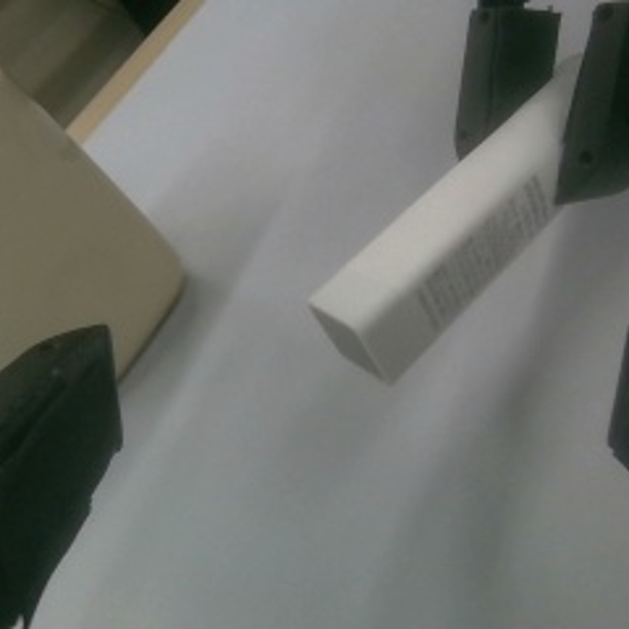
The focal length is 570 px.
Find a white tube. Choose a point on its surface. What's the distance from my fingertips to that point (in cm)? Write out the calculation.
Where the fingertips would meet: at (359, 347), depth ≈ 11.2 cm
White tube: at (415, 276), depth ≈ 11.0 cm
Forward = object depth - fingertip depth = 11.0 - 11.2 = -0.2 cm
Right of the fingertips ≈ 1.1 cm
Down from the fingertips ≈ -1.4 cm
Distance = sqrt(forward^2 + right^2 + down^2) = sqrt((-0.2)^2 + 1.1^2 + (-1.4)^2) = 1.8 cm
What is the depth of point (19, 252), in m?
0.18
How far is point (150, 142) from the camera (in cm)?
34.8
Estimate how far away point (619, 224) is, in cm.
17.3
